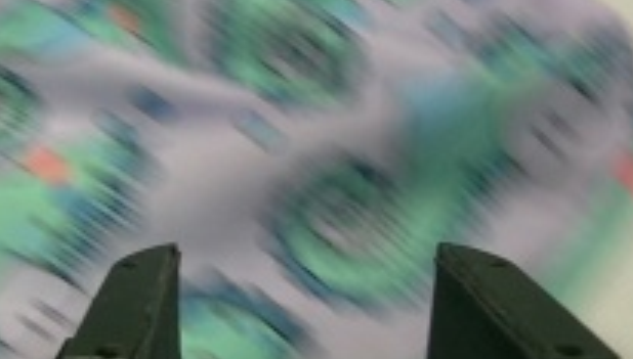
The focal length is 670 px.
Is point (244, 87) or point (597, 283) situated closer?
point (597, 283)

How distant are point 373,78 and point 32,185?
0.320 ft

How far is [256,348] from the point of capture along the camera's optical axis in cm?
14.2

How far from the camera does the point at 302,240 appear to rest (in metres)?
0.16

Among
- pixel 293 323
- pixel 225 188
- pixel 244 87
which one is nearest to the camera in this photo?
pixel 293 323

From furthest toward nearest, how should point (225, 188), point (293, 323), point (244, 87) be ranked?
point (244, 87) → point (225, 188) → point (293, 323)

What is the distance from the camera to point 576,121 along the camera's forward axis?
0.19 metres

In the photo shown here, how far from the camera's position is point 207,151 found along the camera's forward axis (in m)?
0.18

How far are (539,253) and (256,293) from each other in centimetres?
6.7

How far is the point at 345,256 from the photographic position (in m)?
0.16

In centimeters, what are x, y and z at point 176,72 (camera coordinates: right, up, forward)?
(-4.1, 3.1, 19.4)

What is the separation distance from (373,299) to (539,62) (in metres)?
0.09

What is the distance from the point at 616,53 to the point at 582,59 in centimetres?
1.0

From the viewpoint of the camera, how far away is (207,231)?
0.16 m

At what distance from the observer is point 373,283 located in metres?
0.15

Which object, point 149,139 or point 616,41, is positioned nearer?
point 149,139

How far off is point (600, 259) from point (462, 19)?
86 mm

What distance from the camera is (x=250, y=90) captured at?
189mm

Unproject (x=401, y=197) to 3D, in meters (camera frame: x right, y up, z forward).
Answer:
(0.020, -0.005, 0.169)

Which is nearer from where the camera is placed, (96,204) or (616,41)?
(96,204)

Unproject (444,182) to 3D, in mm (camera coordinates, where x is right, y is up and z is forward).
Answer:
(31, -1, 173)

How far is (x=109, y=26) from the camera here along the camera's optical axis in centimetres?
20.3

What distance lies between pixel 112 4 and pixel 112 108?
40 millimetres
